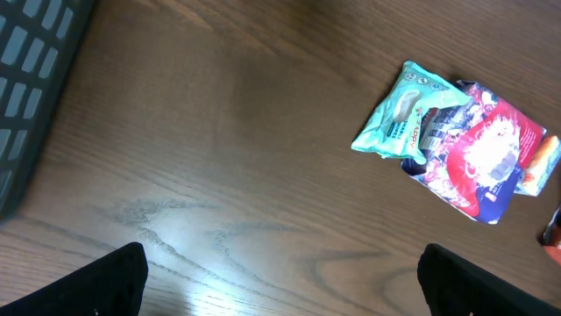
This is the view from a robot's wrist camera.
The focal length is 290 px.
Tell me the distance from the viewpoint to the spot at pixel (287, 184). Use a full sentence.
By my estimate, the spot at pixel (287, 184) is 33.2cm from the camera.

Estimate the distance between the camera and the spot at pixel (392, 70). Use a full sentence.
The spot at pixel (392, 70) lies at roughly 35.1cm from the camera.

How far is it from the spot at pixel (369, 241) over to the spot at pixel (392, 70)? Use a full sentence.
The spot at pixel (369, 241) and the spot at pixel (392, 70) are 21.4cm apart.

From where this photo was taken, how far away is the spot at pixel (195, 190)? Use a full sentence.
From the viewpoint of this photo, the spot at pixel (195, 190) is 31.4cm away.

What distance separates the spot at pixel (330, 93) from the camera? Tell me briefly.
The depth at the spot at pixel (330, 93) is 33.8cm.

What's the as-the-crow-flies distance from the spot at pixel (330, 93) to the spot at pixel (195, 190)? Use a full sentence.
distance from the spot at pixel (330, 93) to the spot at pixel (195, 190) is roughly 19.1cm

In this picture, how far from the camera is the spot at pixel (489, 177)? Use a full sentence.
The range from the camera to the spot at pixel (489, 177) is 30.8cm.

